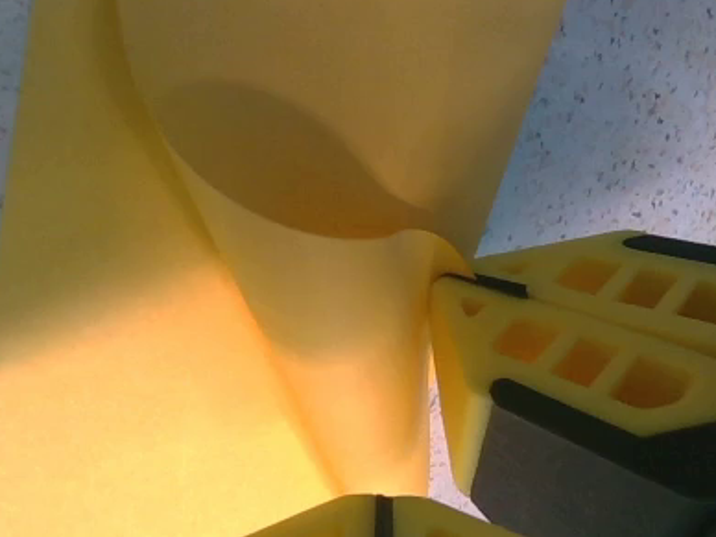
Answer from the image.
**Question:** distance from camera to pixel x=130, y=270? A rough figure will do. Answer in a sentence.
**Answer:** The range from the camera to pixel x=130, y=270 is 0.11 m.

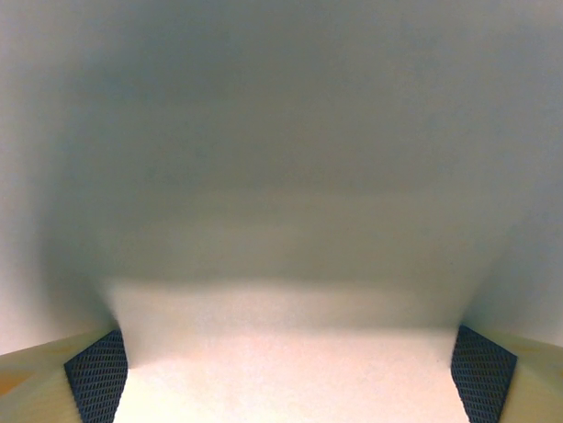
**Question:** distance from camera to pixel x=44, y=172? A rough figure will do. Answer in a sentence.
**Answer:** The range from the camera to pixel x=44, y=172 is 0.08 m.

